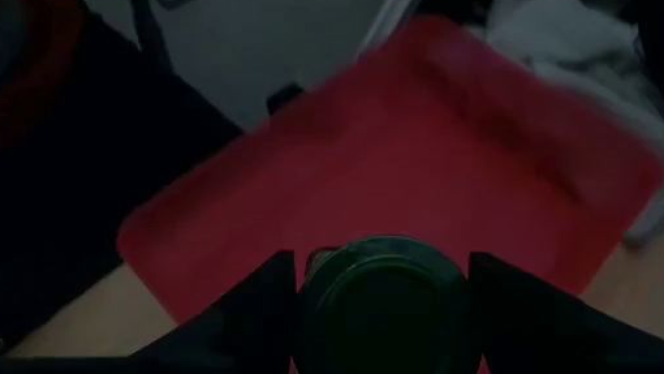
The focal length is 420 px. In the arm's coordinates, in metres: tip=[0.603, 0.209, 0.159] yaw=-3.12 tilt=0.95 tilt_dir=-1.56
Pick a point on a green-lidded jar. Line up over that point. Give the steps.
Green-lidded jar: at (384, 310)
Where the gripper would land: (389, 268)
Gap right in the picture ≈ -0.002 m
Gap up in the picture ≈ -0.014 m
Picture right, in the arm's axes = (cos(yaw), sin(yaw)) = (cos(-3.12), sin(-3.12)) = (-1.000, -0.022)
Picture up, in the arm's axes = (-sin(yaw), cos(yaw)) = (0.022, -1.000)
Move = gap right · picture right + gap up · picture up = -0.002 · (-1.000, -0.022) + (-0.014) · (0.022, -1.000) = (0.002, 0.014) m
New position = tip + move = (0.603, 0.209) + (0.002, 0.014) = (0.605, 0.223) m
Length of the move = √(0.002² + 0.014²) = 0.014 m
Already lined up (within 0.02 m)? 0.014 < 0.02, so yes
